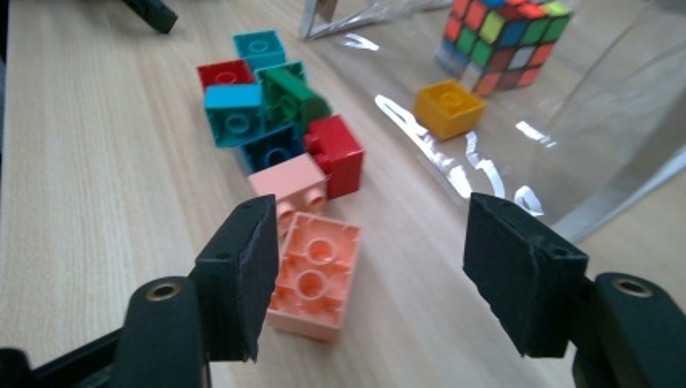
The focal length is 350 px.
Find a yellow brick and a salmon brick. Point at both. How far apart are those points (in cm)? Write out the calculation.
Yellow brick: at (448, 105), depth ~ 22.3 cm
Salmon brick: at (316, 274), depth ~ 14.6 cm
Difference in the image plane ~ 11.9 cm
Depth difference = 22.3 - 14.6 = 7.7 cm
Distance = sqrt(difference in the image plane**2 + depth difference**2) = sqrt(11.9**2 + 7.7**2) = 14.2 cm
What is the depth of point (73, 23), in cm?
29.2
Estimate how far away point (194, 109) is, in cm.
23.7
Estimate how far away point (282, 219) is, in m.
0.163
